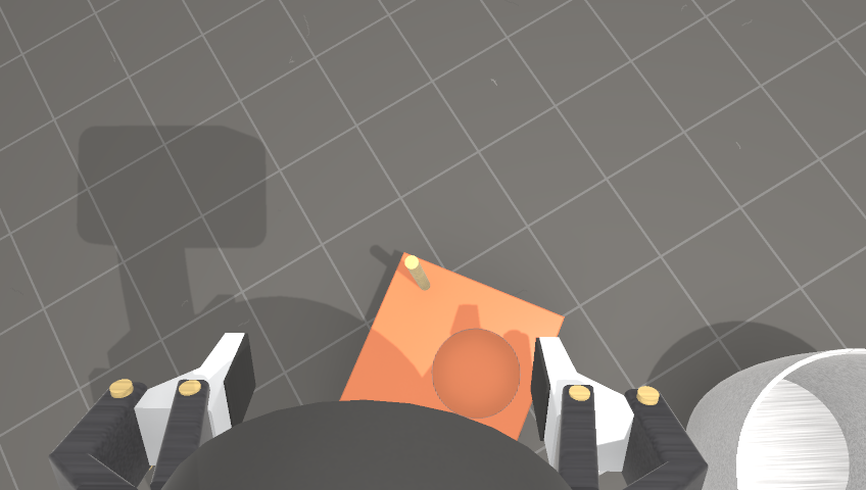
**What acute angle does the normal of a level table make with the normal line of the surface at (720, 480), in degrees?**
roughly 89°

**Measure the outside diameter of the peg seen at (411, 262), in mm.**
roughly 4 mm

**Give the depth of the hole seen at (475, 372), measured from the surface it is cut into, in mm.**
roughly 5 mm

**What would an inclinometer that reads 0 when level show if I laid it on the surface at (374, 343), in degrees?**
roughly 0°

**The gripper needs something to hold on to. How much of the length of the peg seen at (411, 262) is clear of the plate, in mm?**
roughly 50 mm

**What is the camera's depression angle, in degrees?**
roughly 77°

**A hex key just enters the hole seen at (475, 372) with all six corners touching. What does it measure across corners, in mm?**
roughly 33 mm

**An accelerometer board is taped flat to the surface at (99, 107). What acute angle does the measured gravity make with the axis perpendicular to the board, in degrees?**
roughly 0°

